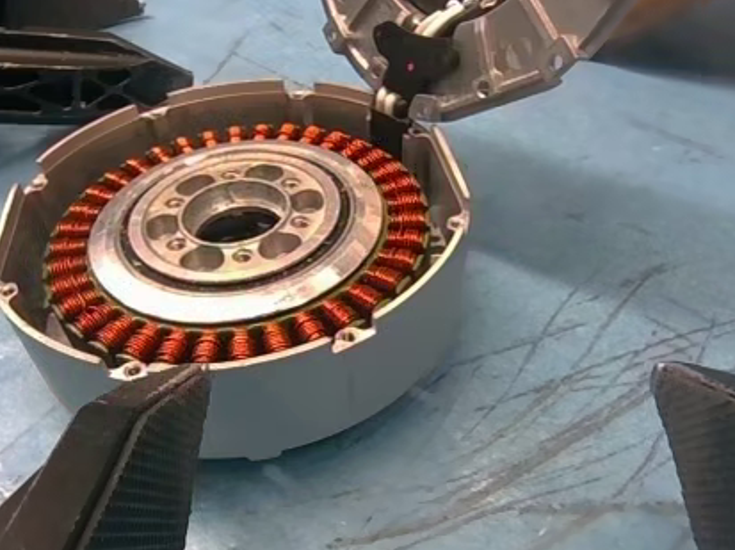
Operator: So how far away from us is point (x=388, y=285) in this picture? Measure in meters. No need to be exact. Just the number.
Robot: 0.13
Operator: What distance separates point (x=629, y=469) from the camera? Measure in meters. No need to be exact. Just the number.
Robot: 0.13
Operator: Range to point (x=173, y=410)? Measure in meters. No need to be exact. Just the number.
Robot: 0.09
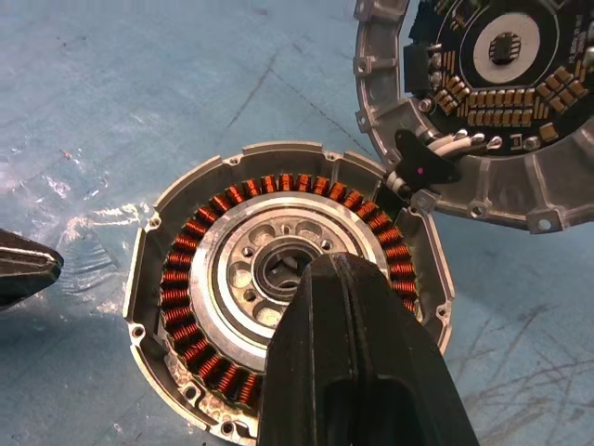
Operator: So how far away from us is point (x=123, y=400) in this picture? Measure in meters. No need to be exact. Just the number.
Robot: 0.12
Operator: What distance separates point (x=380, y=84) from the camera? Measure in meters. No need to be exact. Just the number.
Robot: 0.12
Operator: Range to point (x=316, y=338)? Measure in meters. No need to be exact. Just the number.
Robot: 0.06
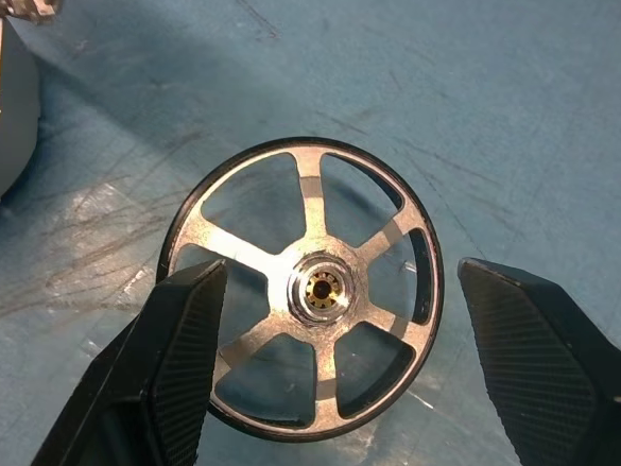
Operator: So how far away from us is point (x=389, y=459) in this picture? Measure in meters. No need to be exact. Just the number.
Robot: 0.13
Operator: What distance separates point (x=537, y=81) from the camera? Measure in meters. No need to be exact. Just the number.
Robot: 0.19
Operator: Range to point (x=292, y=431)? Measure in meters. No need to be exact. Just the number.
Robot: 0.12
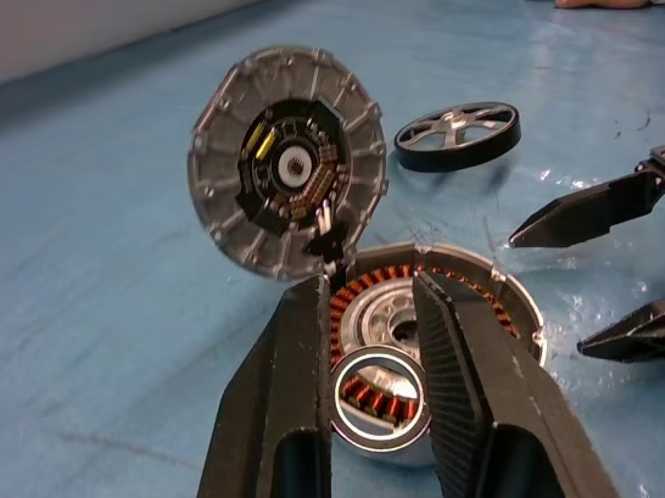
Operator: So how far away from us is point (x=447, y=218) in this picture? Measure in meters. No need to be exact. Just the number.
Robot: 0.29
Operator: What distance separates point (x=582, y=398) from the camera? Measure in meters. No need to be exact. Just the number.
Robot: 0.19
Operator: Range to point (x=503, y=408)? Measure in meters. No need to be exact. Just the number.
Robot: 0.06
